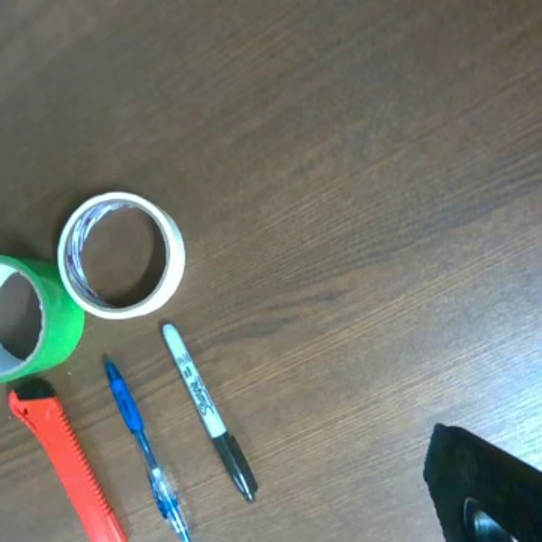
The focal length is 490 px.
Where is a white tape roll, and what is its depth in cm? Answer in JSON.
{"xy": [110, 202], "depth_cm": 35.7}
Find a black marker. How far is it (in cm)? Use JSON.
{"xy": [228, 449], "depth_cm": 34.3}
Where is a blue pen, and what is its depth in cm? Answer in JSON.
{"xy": [164, 494], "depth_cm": 35.4}
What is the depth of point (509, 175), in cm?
31.3
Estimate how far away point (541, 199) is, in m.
0.309
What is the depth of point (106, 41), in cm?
38.2
